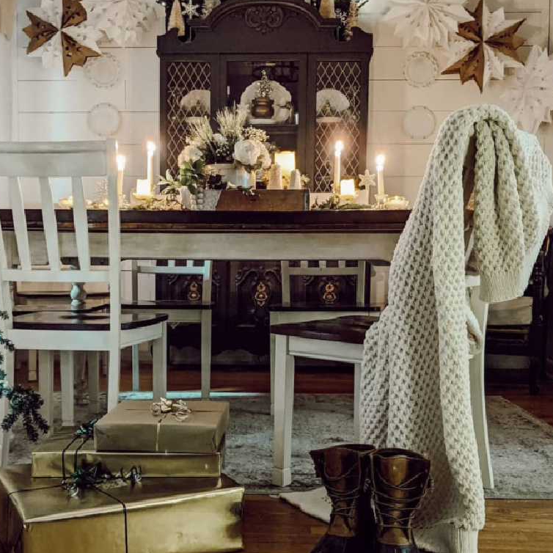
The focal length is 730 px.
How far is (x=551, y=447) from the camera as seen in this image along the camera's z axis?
2.38 m

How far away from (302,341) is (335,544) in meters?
0.61

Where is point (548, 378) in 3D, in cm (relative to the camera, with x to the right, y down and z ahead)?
(146, 55, 395)

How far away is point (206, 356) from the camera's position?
9.75 ft

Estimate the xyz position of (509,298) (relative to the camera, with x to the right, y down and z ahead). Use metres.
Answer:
(0.48, 0.05, 1.53)

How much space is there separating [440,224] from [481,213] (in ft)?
0.35

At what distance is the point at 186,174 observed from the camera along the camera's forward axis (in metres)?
2.54

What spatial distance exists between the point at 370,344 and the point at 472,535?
453 mm

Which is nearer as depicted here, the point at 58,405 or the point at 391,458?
the point at 391,458

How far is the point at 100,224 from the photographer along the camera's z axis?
2.09 metres

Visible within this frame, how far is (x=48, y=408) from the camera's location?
245 cm

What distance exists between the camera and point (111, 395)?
2.04 m

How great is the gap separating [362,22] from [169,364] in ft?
7.60

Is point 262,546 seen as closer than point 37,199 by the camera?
Yes

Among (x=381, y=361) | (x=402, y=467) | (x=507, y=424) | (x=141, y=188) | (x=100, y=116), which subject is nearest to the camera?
(x=402, y=467)

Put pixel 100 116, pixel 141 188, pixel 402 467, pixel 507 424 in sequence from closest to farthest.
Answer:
1. pixel 402 467
2. pixel 507 424
3. pixel 141 188
4. pixel 100 116

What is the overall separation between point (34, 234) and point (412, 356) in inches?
49.0

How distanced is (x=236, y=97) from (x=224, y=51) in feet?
0.87

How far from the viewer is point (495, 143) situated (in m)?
1.49

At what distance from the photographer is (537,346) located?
138 inches

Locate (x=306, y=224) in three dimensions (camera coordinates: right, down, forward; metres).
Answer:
(0.09, -0.14, 2.06)

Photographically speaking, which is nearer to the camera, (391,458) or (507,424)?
(391,458)

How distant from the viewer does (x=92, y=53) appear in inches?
172
